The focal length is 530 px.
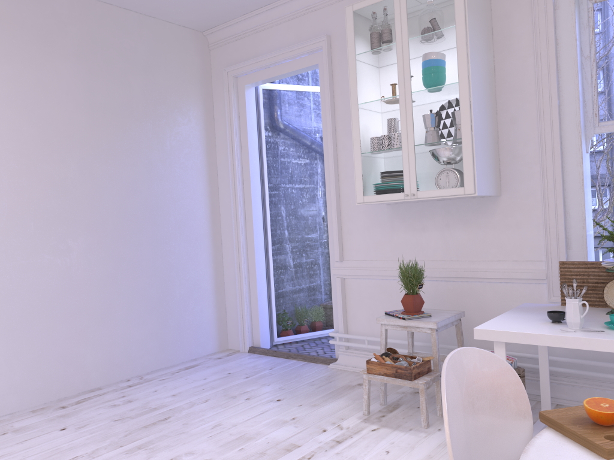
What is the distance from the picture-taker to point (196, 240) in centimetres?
473

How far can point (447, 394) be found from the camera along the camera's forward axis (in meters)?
1.05

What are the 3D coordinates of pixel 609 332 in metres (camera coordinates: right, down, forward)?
(1.24, 0.42, 2.18)

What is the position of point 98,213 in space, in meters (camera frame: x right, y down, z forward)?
(-1.57, -0.12, 4.01)

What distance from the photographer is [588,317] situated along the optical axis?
2.48 metres

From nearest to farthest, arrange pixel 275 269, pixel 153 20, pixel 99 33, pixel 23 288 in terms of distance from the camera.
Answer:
pixel 23 288 < pixel 99 33 < pixel 153 20 < pixel 275 269

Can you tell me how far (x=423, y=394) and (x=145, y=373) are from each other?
241cm

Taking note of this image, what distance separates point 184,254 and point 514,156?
9.13 feet

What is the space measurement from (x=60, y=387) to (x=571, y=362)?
334cm

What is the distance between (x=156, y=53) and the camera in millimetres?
4462

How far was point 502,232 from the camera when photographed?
3.31 meters

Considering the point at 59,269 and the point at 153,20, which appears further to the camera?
the point at 153,20

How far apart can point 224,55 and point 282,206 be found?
1.46m

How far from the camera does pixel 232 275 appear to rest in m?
4.88

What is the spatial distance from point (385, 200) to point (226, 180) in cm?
196

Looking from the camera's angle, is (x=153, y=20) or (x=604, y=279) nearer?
(x=604, y=279)

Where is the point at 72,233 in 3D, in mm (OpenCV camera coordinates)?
(-1697, 28, 3845)

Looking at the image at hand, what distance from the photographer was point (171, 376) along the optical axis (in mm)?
4148

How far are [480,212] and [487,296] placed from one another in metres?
0.54

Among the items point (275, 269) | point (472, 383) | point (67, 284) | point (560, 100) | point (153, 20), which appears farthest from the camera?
point (275, 269)

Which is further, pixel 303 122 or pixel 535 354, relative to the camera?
pixel 303 122

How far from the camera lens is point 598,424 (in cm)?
119

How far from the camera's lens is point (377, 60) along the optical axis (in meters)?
3.36
